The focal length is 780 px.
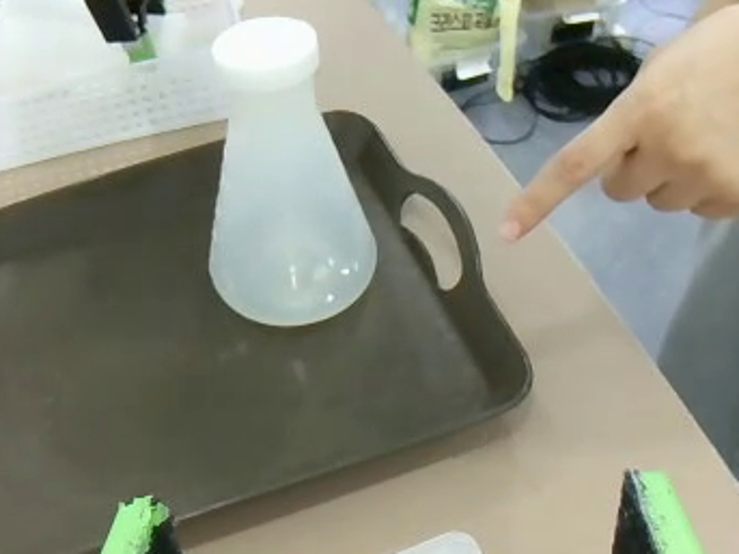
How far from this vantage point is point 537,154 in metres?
1.95

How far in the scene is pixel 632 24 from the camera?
2438 millimetres

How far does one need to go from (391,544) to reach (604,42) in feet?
6.92

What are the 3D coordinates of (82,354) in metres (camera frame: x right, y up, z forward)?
(-0.179, -0.047, 0.462)

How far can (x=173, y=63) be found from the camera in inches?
21.85

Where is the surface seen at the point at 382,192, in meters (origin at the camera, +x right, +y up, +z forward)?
(0.009, 0.059, 0.541)

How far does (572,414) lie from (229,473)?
19.2 centimetres

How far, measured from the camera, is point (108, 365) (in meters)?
0.46

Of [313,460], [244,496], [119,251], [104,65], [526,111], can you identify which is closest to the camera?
[244,496]

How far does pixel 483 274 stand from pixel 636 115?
0.16m

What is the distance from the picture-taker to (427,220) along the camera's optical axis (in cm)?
51.8

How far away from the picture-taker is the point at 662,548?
0.353 feet

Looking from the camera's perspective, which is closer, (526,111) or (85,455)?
(85,455)

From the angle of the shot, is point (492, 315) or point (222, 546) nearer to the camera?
point (222, 546)

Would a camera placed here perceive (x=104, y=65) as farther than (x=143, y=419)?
Yes

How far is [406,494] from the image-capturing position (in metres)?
0.40

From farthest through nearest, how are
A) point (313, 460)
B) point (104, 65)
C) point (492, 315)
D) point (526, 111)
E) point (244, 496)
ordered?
point (526, 111) → point (104, 65) → point (492, 315) → point (313, 460) → point (244, 496)

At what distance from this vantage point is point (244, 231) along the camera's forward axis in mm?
431

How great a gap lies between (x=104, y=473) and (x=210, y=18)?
484 millimetres

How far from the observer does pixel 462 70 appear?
205.3cm

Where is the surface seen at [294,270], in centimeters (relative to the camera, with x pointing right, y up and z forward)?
(-4.3, 0.4, 44.4)

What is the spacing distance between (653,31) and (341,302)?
232.6 centimetres

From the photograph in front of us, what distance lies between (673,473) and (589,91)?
185.4 centimetres
